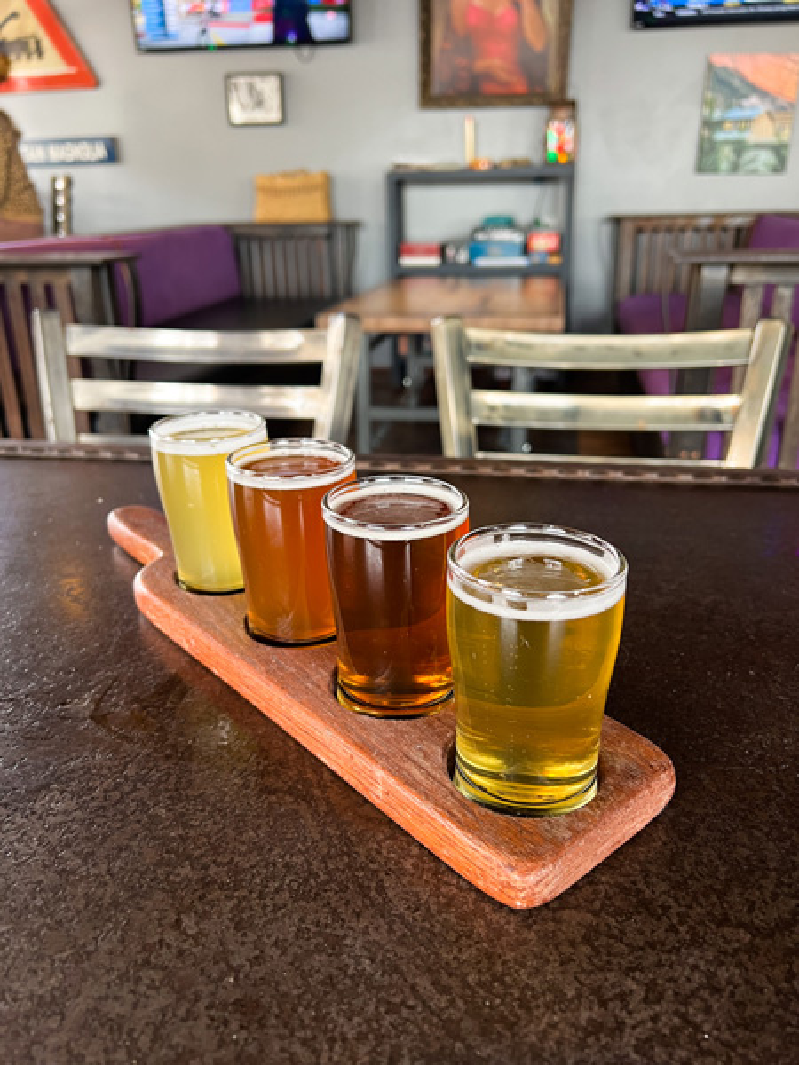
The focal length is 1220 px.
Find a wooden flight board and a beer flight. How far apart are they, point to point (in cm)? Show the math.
Wooden flight board: at (396, 746), depth ≈ 50.9 cm
Beer flight: at (405, 599), depth ≈ 51.1 cm
Offset across the image ≈ 6.1 cm
Depth offset = 51.1 - 50.9 = 0.2 cm
Straight-line distance = √(offset across the image² + depth offset²) = √(6.1² + 0.2²) = 6.1 cm
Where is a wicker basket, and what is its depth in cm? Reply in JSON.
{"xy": [293, 197], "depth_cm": 372.2}
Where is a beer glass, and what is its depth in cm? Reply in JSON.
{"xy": [533, 662], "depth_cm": 45.4}
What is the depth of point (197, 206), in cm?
394.6
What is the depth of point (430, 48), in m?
3.503
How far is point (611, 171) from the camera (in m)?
3.531
